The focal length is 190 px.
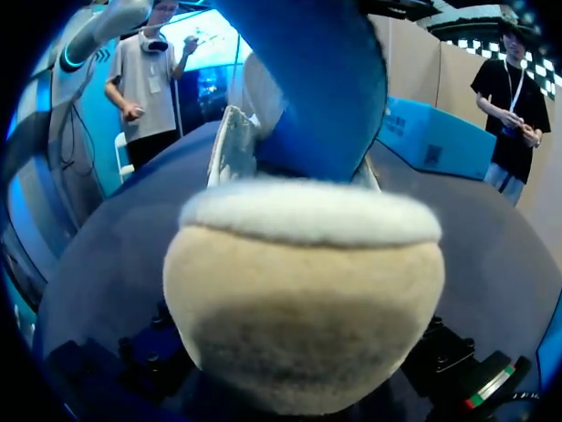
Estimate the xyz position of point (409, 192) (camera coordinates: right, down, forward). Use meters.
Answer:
(0.197, -0.030, 0.249)

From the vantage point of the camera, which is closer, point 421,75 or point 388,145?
point 388,145

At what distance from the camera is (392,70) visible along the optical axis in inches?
46.15

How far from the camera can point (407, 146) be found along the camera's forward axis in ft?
1.128

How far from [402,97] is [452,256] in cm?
191.4

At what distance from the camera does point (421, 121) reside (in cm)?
28.0

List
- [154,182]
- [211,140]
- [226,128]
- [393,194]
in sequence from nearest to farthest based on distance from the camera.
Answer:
[226,128]
[393,194]
[154,182]
[211,140]

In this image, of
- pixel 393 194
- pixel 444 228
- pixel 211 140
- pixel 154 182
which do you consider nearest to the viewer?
pixel 444 228

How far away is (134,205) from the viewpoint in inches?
9.64

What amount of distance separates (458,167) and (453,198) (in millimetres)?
160

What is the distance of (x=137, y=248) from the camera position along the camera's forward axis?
0.172 m

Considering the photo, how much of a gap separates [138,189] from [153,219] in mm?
141

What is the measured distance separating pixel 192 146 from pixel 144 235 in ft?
1.187

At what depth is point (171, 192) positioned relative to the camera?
0.269 metres

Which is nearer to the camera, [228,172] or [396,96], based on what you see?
[228,172]

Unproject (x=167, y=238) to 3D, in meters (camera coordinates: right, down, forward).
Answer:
(-0.127, 0.030, 0.185)

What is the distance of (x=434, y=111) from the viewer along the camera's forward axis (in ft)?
0.795

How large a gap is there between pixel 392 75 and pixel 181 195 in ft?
6.275

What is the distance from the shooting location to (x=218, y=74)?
5.213 feet

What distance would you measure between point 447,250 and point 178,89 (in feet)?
7.165

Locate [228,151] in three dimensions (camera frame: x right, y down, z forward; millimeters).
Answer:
(-27, -31, 94)

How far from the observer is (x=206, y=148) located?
0.443 metres

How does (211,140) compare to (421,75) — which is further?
(421,75)
